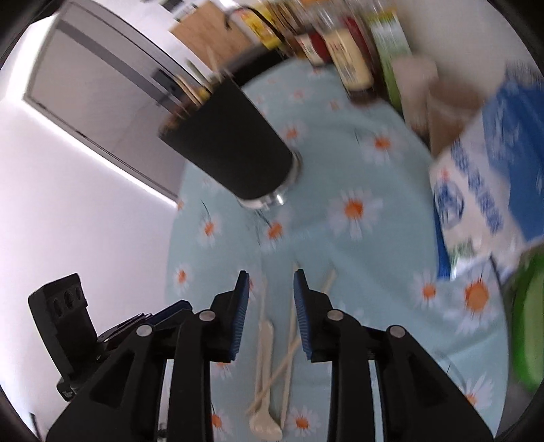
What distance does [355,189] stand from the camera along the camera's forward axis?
8.75 inches

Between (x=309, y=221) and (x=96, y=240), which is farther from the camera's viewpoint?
(x=96, y=240)

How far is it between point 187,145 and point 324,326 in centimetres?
20.7

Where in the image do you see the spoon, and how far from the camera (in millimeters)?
(265,354), 197 millimeters

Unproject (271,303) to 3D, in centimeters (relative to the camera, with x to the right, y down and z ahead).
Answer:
(0.2, 8.8, 22.4)

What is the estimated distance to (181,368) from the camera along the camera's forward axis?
49mm

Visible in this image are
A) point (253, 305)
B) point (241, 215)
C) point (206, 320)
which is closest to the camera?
point (206, 320)

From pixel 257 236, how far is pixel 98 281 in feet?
4.350

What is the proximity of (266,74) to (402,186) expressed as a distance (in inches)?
22.94

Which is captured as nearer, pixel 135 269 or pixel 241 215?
pixel 241 215

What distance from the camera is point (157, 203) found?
5.199ft

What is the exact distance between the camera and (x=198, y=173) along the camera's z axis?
462 mm

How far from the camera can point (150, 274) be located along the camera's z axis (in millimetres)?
1343

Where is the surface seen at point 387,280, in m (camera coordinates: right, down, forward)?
(0.108, 0.051, 0.166)

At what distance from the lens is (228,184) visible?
10.39 inches

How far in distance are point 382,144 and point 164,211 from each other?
176.0 cm

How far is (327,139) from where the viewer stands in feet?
0.913

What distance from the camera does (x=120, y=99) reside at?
0.853 metres
